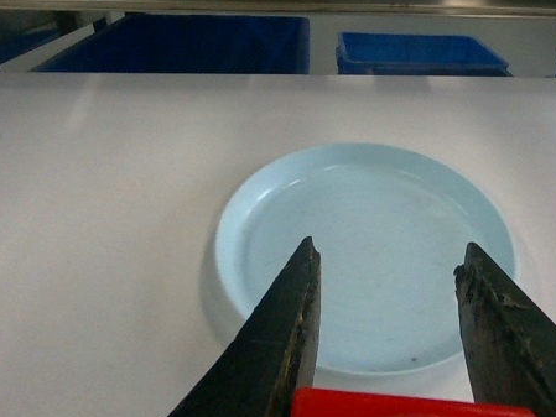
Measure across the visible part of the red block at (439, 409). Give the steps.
Real span ≈ 3.3 cm
Endpoints: (292, 409), (526, 409)
Apparent span = 526 - 292 = 234 px
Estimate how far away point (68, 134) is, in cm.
42.1
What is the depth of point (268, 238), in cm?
32.0
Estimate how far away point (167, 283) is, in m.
0.295
